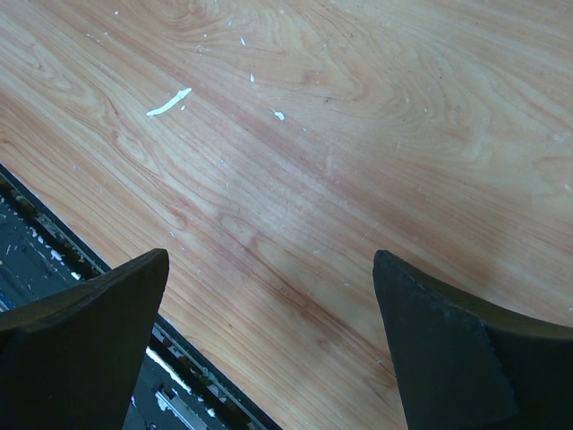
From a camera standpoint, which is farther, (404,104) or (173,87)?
(173,87)

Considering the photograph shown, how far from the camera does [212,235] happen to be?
19.6cm

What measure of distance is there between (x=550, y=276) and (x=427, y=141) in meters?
0.074

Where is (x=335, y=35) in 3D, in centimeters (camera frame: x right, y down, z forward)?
(2.5, -8.6, 16.8)

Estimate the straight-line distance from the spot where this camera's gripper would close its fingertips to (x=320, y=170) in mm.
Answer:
53

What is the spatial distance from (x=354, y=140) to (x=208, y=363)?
0.493ft

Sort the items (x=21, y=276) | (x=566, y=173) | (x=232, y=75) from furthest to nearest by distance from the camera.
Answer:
1. (x=21, y=276)
2. (x=232, y=75)
3. (x=566, y=173)

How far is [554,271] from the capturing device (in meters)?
0.139

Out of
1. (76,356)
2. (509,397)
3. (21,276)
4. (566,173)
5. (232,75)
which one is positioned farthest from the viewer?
(21,276)

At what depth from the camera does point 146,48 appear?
0.687 feet

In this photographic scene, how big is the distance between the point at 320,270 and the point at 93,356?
0.107 m

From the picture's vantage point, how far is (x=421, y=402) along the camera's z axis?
0.099 m

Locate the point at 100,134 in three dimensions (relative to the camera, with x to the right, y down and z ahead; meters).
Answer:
(-0.119, -0.051, 0.224)

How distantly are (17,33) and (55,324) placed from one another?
274 mm

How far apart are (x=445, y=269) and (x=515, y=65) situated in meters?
0.089

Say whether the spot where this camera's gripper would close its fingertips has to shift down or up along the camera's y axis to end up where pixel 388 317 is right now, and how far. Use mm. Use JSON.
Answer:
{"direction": "down", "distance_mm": 20}

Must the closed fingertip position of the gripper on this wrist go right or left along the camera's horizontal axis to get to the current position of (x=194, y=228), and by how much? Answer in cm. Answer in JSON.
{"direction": "left", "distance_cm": 4.5}

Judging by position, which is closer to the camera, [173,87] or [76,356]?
[76,356]

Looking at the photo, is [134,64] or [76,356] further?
[134,64]

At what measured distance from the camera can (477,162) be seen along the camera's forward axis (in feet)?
0.484

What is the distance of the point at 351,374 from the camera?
0.169 metres

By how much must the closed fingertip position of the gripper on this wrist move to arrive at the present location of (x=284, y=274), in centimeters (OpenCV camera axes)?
(0.7, 1.2, 3.2)

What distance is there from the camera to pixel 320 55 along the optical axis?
17.1cm

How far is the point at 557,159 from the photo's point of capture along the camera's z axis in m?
0.137

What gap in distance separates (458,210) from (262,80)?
11.5 centimetres

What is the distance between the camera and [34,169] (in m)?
0.248

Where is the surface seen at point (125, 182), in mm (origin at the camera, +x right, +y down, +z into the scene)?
(-99, -19, 218)
